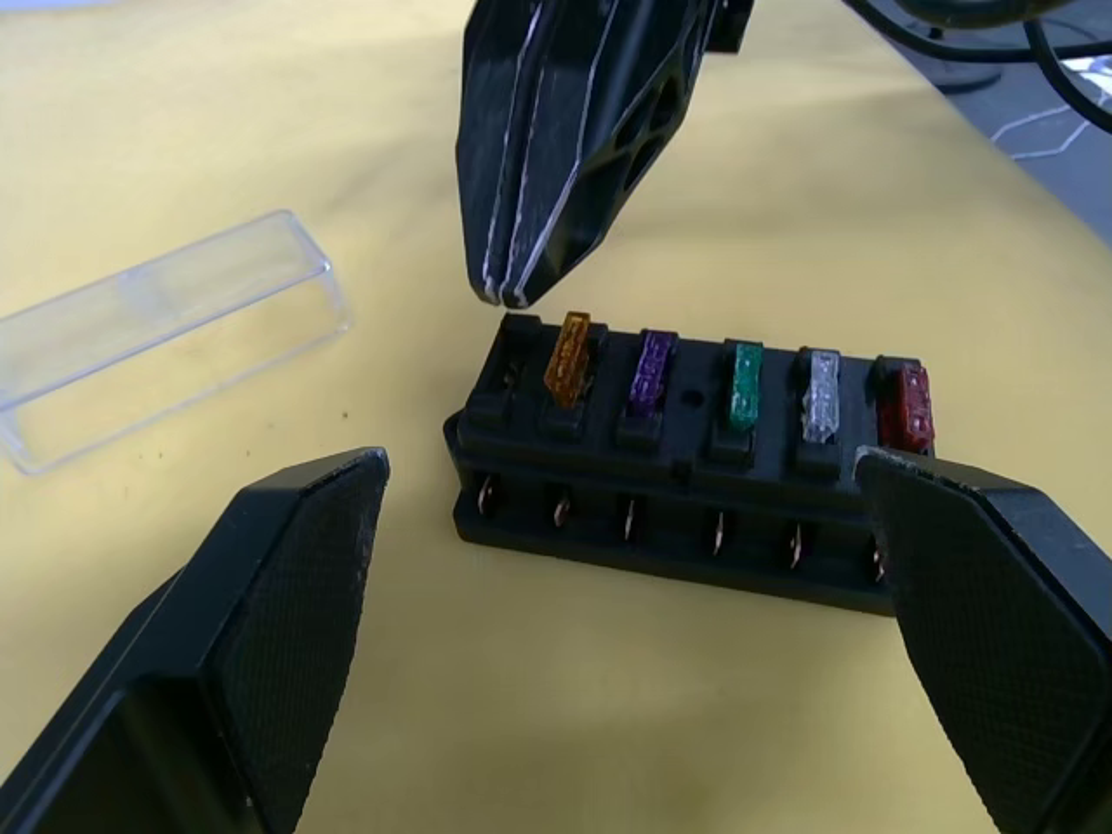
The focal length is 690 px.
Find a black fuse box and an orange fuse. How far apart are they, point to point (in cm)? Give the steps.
Black fuse box: pixel (669, 494), depth ≈ 13.5 cm
Orange fuse: pixel (565, 374), depth ≈ 14.1 cm
Gap across the image ≈ 3.1 cm
Depth gap = 14.1 - 13.5 = 0.6 cm
Total distance = √(gap across the image² + depth gap²) = √(3.1² + 0.6²) = 3.2 cm
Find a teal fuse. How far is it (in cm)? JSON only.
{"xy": [747, 355], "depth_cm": 14.3}
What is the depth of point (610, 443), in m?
0.14
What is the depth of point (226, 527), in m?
0.07
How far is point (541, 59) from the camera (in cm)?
9.4
